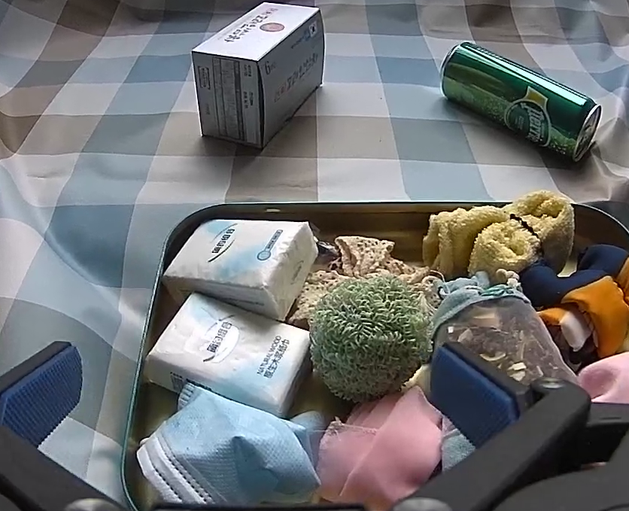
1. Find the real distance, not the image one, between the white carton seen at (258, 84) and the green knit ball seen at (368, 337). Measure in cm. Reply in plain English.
I'd say 22.2 centimetres.
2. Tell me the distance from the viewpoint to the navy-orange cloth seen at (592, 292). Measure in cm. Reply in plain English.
Maybe 27.4 centimetres.
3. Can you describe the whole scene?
A tray packed with soft items, including tissue packs, a fuzzy ball, a rolled towel and various fabrics, sits on a checked cloth. A carton and a drink can lie on the cloth behind it. Parts of a gripper with blue pads show at the bottom.
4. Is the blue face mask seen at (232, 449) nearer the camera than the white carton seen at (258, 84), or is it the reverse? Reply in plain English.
The blue face mask.
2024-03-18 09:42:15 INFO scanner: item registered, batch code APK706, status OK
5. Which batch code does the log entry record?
APK706
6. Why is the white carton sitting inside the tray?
It isn't; it's on the cloth outside the tray.
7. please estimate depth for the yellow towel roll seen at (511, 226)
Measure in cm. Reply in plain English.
About 32.4 centimetres from the camera.
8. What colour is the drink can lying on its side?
Green
